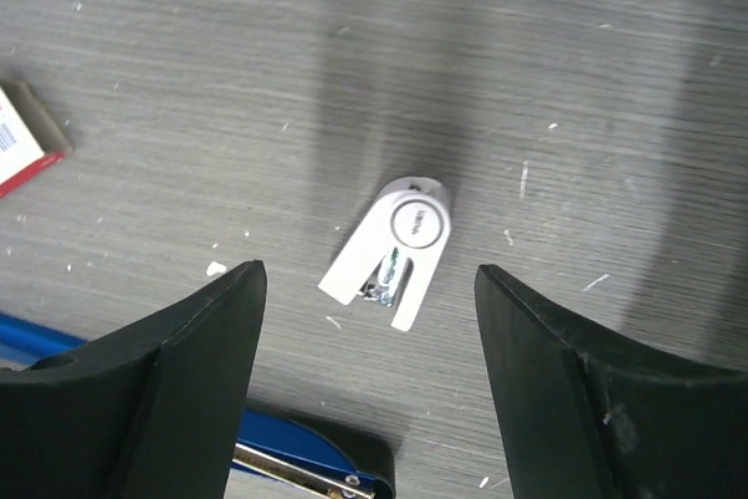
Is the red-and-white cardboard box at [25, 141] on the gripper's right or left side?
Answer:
left
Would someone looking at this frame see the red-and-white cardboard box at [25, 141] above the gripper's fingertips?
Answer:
Yes
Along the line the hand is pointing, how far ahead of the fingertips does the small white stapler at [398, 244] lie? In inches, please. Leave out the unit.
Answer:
1.4
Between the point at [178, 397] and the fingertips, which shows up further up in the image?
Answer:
The fingertips
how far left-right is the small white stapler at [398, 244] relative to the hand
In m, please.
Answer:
right 0.011
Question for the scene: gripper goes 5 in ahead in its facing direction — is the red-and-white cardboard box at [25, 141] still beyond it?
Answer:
No
